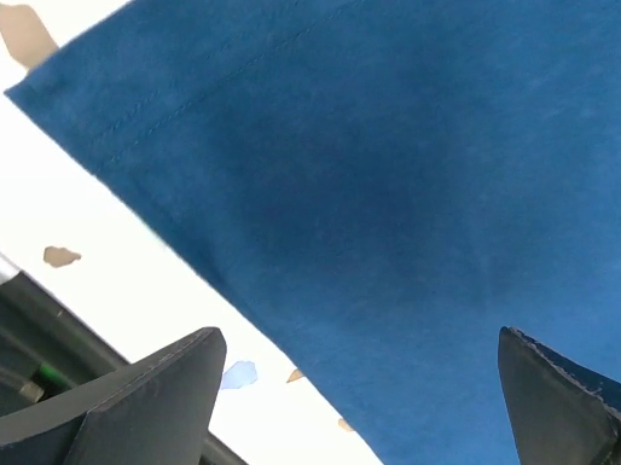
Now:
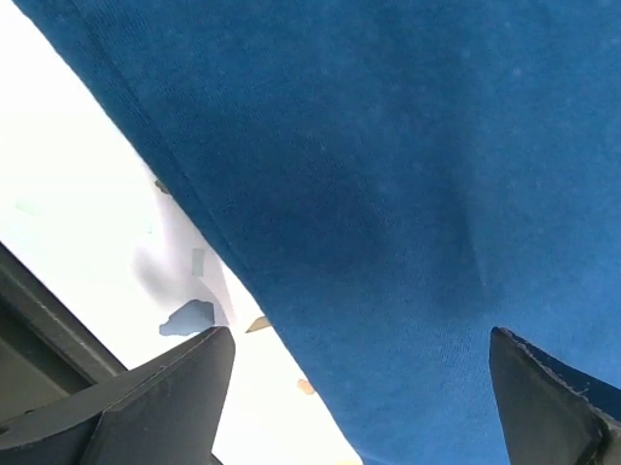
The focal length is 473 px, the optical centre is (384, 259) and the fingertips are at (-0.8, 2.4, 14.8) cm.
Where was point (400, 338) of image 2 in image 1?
[420, 377]
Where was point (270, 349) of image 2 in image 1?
[307, 397]
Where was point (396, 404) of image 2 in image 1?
[429, 436]
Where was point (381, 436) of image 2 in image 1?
out of view
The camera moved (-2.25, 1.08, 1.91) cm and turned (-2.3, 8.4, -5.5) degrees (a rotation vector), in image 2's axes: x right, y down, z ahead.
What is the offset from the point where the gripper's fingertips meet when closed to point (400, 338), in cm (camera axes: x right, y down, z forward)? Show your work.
Match in image 1: (420, 377)
Lens distortion: small
Corrected for the turn = (420, 377) rotated by (2.3, -8.4, 5.5) degrees = (340, 357)
Parallax in x = 340 - 400 = -60 px
Pixels from centre = 340 - 384 = -44 px
Depth = (focal length * move right - pixels from centre * move ahead) / parallax = (473 * (-2.25) - (-44) * 1.91) / (-60) = (-1064.25 - (-84.04)) / (-60) = -980.21 / (-60) = 16.3 cm
Right of the camera = (x - centre x) * depth / focal length = (400 - 384) * 16.3 / 473 = 0.6 cm
Down from the camera = (y - centre y) * depth / focal length = (338 - 259) * 16.3 / 473 = 2.7 cm
Offset = (right, down, depth) - fingertips = (0.6, 2.7, 16.3) - (-0.8, 2.4, 14.8) = (1.4, 0.3, 1.5) cm
Between the fingers? maybe
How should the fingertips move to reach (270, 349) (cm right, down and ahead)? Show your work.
Match in image 1: (307, 397)
Lens distortion: small
Corrected for the turn = (307, 397) rotated by (2.3, -8.4, 5.5) degrees = (222, 370)
Parallax in x = 222 - 270 = -48 px
Pixels from centre = 222 - 384 = -162 px
Depth = (focal length * move right - pixels from centre * move ahead) / parallax = (473 * (-2.25) - (-162) * 1.91) / (-48) = (-1064.25 - (-309.42)) / (-48) = -754.83 / (-48) = 15.7 cm
Right of the camera = (x - centre x) * depth / focal length = (270 - 384) * 15.7 / 473 = -3.8 cm
Down from the camera = (y - centre y) * depth / focal length = (349 - 259) * 15.7 / 473 = 3.0 cm
Offset = (right, down, depth) - fingertips = (-3.8, 3.0, 15.7) - (-0.8, 2.4, 14.8) = (-3.0, 0.6, 0.9) cm
Between the fingers? maybe
